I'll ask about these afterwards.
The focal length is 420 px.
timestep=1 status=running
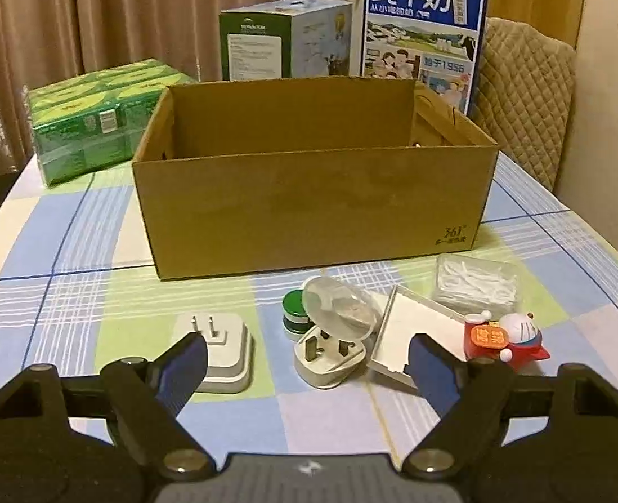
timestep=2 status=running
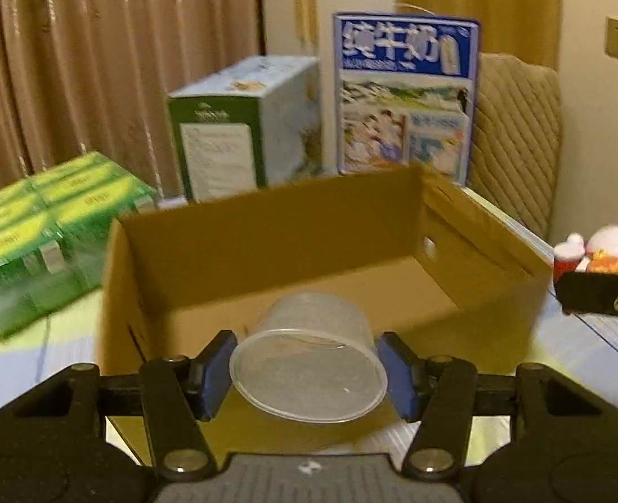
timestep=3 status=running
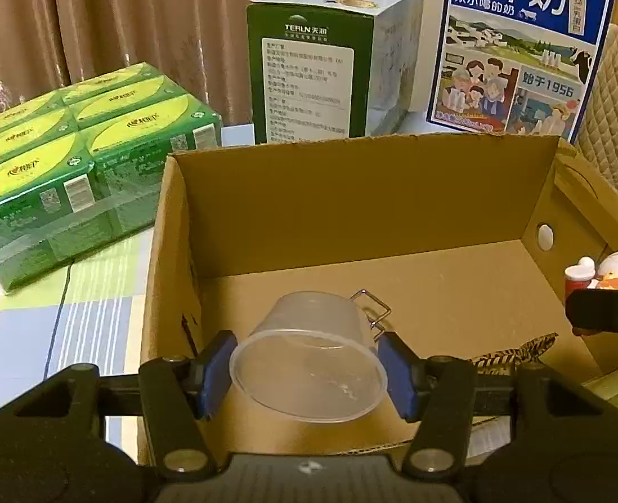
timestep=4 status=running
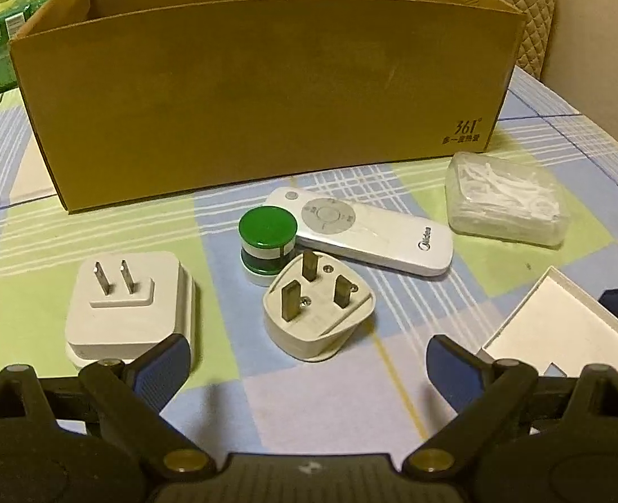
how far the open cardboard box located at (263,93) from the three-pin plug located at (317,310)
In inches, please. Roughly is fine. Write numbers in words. five inches
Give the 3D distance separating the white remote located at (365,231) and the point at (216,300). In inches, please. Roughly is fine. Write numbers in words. four inches
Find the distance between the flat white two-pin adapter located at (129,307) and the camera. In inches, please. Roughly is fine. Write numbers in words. seven inches
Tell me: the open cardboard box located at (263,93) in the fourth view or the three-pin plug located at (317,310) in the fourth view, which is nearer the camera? the three-pin plug
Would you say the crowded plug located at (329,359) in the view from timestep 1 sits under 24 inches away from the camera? yes
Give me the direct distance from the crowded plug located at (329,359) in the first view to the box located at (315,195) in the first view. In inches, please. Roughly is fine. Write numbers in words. five inches
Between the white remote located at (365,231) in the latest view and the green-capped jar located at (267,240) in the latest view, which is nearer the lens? the green-capped jar
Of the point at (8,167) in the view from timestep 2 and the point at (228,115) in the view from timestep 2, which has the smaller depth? the point at (228,115) in the view from timestep 2
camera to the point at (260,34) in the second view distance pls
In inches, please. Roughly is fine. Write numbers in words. fifty-one inches
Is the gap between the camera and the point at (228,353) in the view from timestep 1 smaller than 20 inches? yes
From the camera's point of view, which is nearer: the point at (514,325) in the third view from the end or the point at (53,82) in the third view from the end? the point at (514,325) in the third view from the end
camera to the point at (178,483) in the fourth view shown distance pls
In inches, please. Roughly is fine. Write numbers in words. two inches
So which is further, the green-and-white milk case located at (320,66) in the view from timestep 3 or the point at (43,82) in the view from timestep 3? the point at (43,82) in the view from timestep 3
